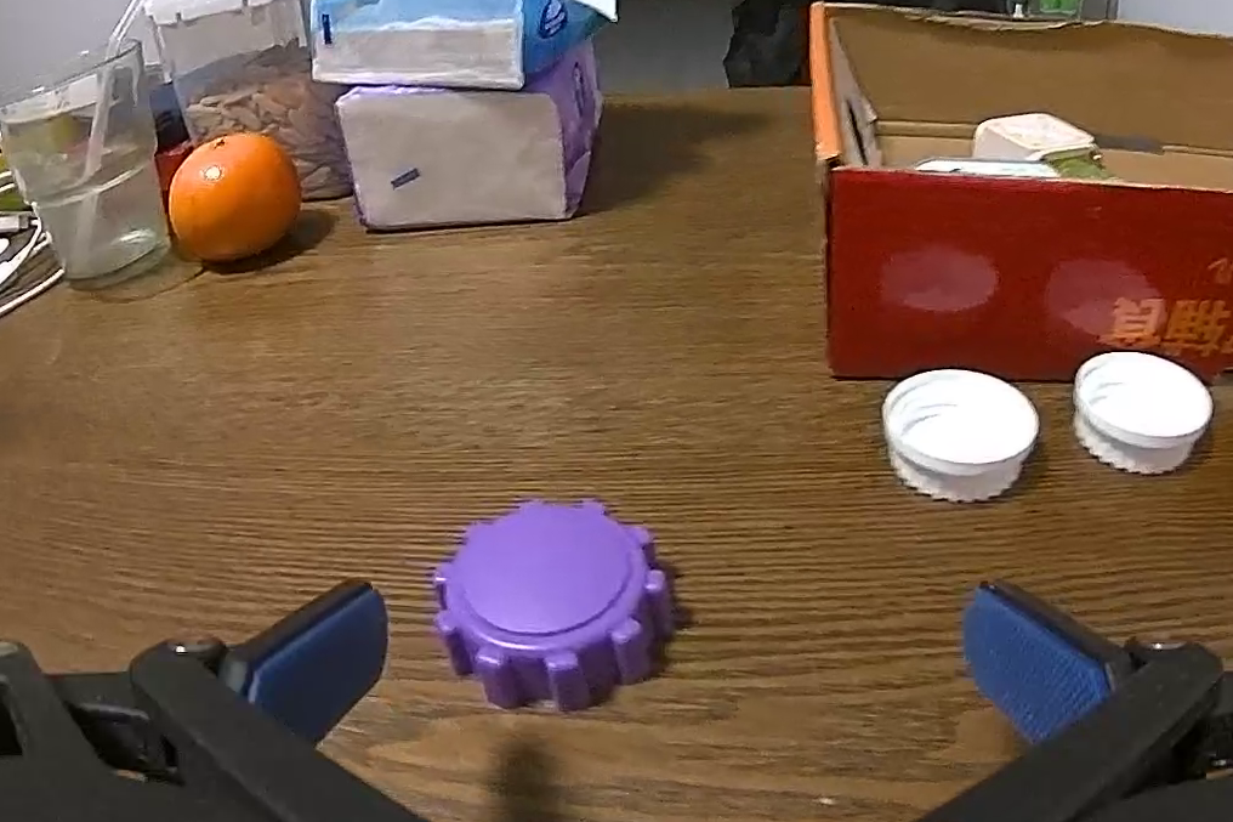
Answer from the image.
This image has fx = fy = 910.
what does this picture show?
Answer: a wooden table seen from a gripper's camera, with a purple ridged cap, two white caps, a red cardboard box, an orange, a glass with a straw and some tissue packs on it.
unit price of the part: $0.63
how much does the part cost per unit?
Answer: it costs $0.63 per unit.
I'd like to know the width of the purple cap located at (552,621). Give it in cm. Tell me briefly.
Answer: Best guess: 5.1 cm.
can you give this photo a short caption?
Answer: a gripper reaching over a cluttered wooden tabletop.
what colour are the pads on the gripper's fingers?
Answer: they're dark blue.
